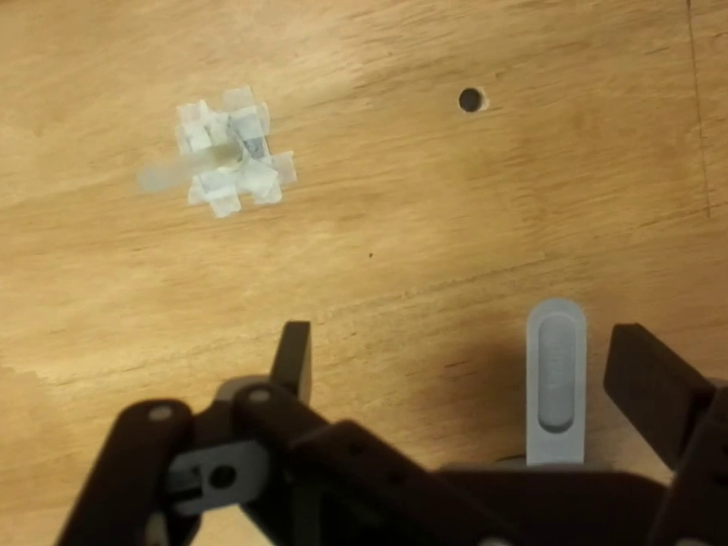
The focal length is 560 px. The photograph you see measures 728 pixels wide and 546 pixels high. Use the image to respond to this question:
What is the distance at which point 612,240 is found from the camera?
0.752 feet

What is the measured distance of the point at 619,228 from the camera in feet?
0.748

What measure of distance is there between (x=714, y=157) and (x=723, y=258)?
41mm

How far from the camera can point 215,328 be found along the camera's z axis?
257mm

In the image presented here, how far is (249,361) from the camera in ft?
0.852

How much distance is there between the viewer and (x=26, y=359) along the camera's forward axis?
0.271m

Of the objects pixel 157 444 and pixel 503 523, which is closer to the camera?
pixel 503 523

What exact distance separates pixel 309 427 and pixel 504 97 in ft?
0.539

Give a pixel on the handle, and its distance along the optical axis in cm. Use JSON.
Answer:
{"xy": [556, 371], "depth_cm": 18.7}

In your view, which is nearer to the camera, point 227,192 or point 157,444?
point 157,444

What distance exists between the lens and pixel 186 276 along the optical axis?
250mm

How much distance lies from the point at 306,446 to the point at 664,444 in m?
0.092

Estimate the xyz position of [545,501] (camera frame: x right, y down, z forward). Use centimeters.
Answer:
(2.9, 3.6, 8.9)

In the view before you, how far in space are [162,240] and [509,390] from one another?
0.169 metres

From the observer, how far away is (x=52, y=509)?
296mm

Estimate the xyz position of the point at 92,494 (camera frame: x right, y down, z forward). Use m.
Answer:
(-0.042, 0.035, 0.086)

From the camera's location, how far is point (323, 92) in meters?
0.223

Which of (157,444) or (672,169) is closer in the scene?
(157,444)
